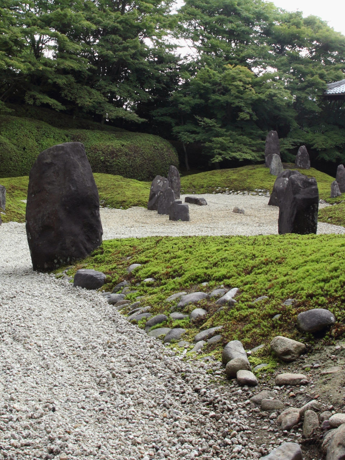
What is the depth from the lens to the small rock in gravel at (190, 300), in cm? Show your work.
Edges: (173, 307), (206, 293)
Real size across the line of sight ~ 36.4 cm
Apparent size = sqrt((206 - 173)**2 + (307 - 293)**2) = 36 px
Focal length ~ 530 px
Distance from the camera = focal length * real size / apparent size = 530 * 36.4 / 36 = 535.9 cm
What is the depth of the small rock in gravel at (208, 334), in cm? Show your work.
Edges: (194, 338), (222, 327)
Real size across the line of sight ~ 25.9 cm
Apparent size = sqrt((222 - 194)**2 + (338 - 327)**2) = 30 px
Distance from the camera = focal length * real size / apparent size = 530 * 25.9 / 30 = 457.6 cm
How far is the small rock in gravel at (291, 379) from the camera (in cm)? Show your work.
Edges: (274, 379), (307, 378)
Real size across the line of sight ~ 21.8 cm
Apparent size = sqrt((307 - 274)**2 + (379 - 378)**2) = 33 px
Distance from the camera = focal length * real size / apparent size = 530 * 21.8 / 33 = 350.1 cm
